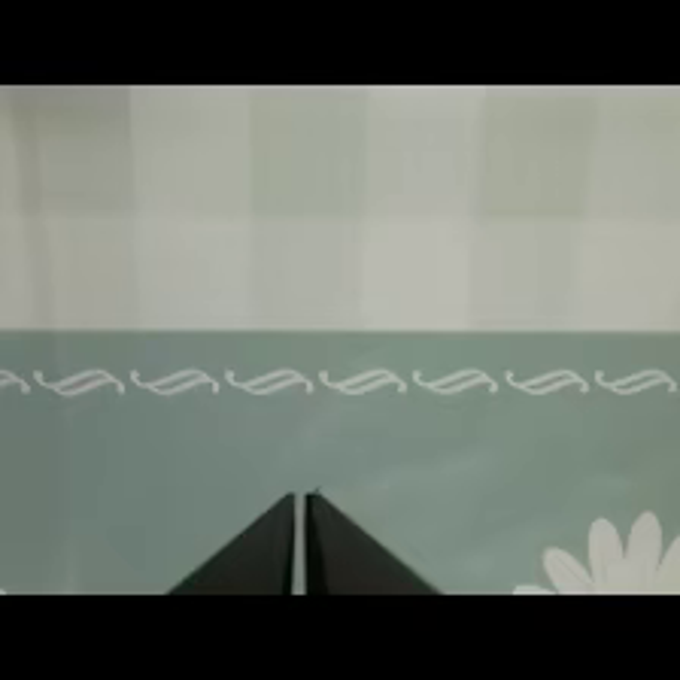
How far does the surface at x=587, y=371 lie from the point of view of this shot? 11.1 inches from the camera.
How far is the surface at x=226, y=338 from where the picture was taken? Estimated at 10.6 inches.
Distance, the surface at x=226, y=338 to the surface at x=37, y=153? Roughly 3.7 inches in a straight line.
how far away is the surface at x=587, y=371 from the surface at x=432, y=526 Straight line: 3.6 inches.
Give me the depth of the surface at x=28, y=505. Estimated at 11.1 inches.
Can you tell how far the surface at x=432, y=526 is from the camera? Close to 11.7 inches.
